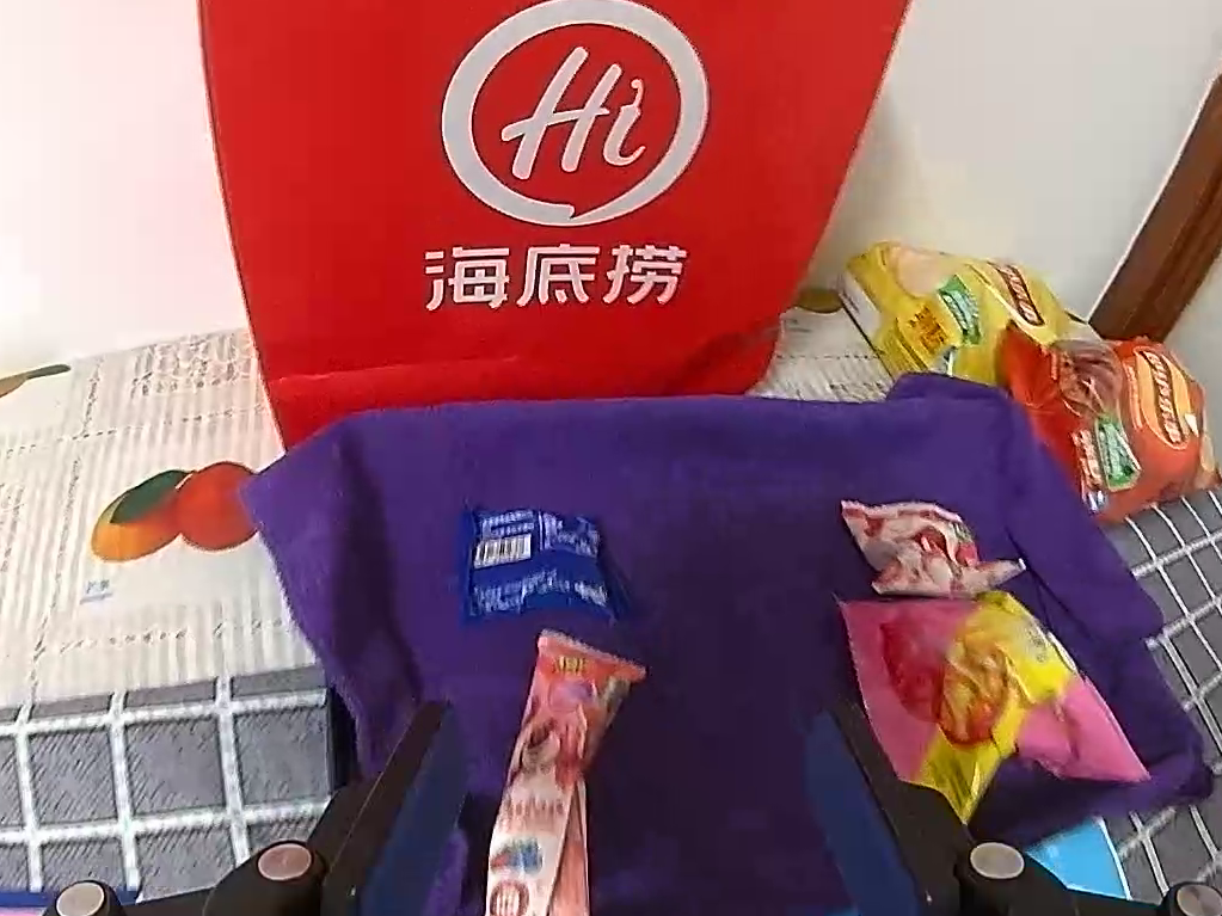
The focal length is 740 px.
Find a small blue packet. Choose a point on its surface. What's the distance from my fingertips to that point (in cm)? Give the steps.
Where the fingertips would meet: at (637, 722), depth ≈ 13.1 cm
Small blue packet: at (540, 565), depth ≈ 25.6 cm
Forward = object depth - fingertip depth = 25.6 - 13.1 = 12.5 cm
Right of the fingertips ≈ -3.4 cm
Down from the fingertips ≈ -2.3 cm
Straight-line distance = √(forward² + right² + down²) = √(12.5² + (-3.4)² + (-2.3)²) = 13.2 cm
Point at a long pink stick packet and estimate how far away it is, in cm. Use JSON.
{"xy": [546, 813], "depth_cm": 19.0}
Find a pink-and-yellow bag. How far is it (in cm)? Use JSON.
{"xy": [988, 706], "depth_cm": 22.1}
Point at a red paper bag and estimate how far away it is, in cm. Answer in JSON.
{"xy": [534, 97], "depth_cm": 19.0}
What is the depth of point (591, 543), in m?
0.272
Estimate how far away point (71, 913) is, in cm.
5.5
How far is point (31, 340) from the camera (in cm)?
28.4
